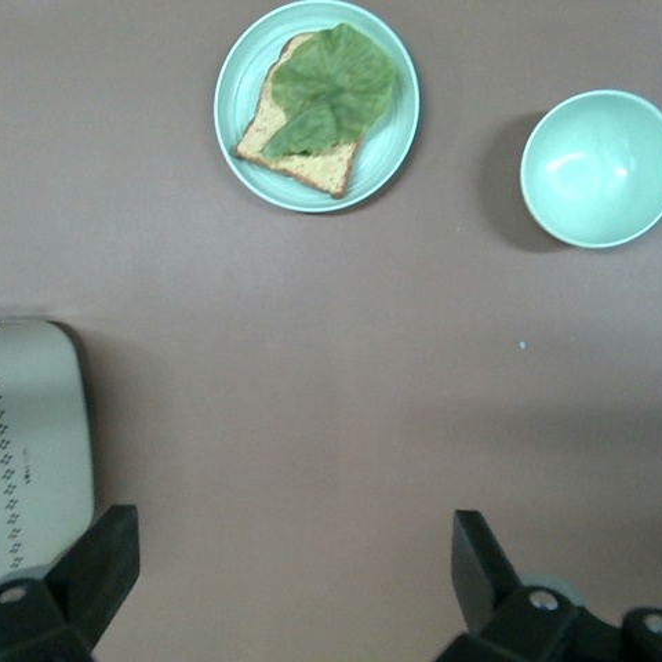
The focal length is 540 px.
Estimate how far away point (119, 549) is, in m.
0.14
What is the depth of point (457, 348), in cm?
54.5
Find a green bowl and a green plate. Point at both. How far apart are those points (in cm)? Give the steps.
Green bowl: pixel (603, 155), depth ≈ 50.5 cm
Green plate: pixel (385, 148), depth ≈ 52.3 cm
Difference in the image plane ≈ 20.6 cm
Depth difference = 52.3 − 50.5 = 1.8 cm
Distance = √(difference in the image plane² + depth difference²) = √(20.6² + 1.8²) = 20.7 cm
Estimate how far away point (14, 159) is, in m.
0.57
